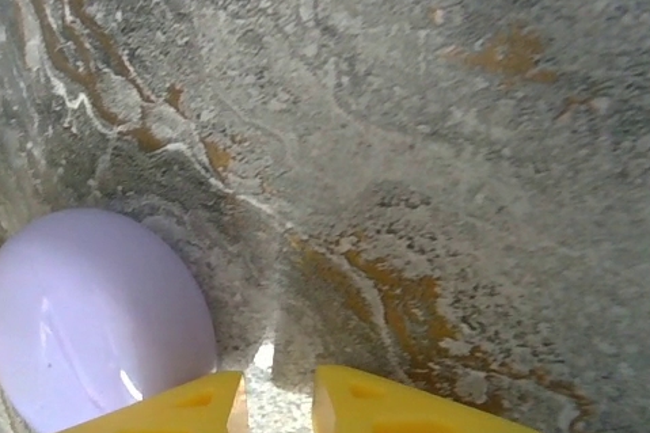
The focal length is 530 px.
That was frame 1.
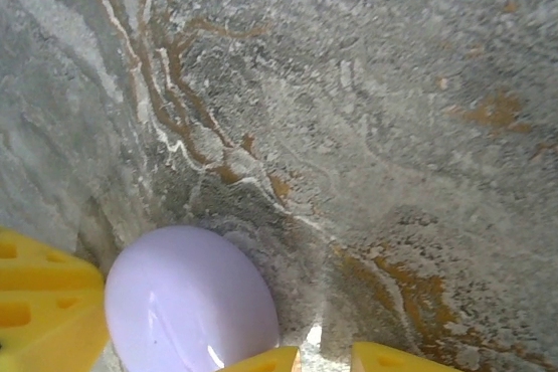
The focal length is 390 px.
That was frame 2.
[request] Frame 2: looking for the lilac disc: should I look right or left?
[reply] left
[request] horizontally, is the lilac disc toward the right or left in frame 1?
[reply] left
